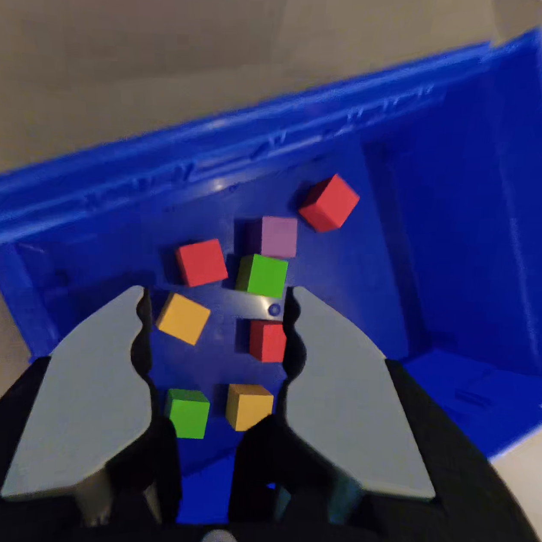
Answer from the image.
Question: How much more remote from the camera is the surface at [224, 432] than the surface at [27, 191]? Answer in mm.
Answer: 123

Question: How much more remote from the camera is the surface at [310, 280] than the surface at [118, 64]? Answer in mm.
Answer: 54

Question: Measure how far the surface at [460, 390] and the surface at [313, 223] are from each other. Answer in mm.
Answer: 160

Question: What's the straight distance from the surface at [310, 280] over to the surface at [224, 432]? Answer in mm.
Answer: 132

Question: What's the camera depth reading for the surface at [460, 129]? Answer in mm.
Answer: 255

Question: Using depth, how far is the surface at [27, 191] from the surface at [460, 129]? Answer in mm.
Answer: 253

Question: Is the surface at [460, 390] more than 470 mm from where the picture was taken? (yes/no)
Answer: No

